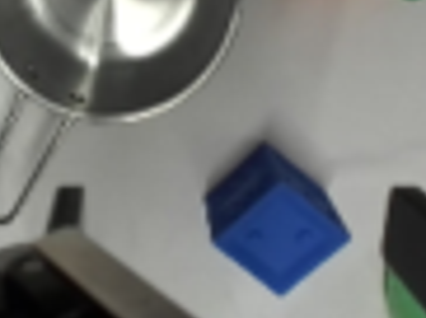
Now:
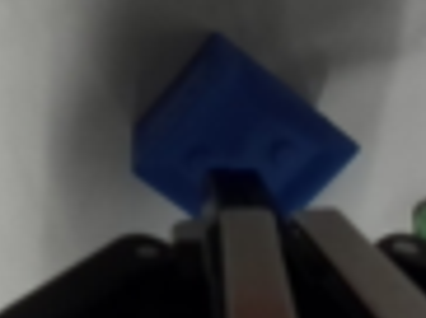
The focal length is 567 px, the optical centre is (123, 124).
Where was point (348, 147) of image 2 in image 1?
[344, 235]
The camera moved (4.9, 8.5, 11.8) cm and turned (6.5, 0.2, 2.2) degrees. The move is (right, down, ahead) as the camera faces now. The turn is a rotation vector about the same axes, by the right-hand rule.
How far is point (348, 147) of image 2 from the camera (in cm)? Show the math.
Same point in image 1: (344, 235)
Lens distortion: small
Without the rotation = (344, 235) rotated by (-6.5, -0.2, -2.2) degrees = (353, 294)
Parallax in y = 294 - 147 = 147 px
Pixels from centre = 294 - 124 = 170 px
Depth = (focal length * move down - pixels from centre * move ahead) / parallax = (567 * 8.5 - 170 * 11.8) / 147 = (4819.5 - 2006) / 147 = 2813.5 / 147 = 19.1 cm
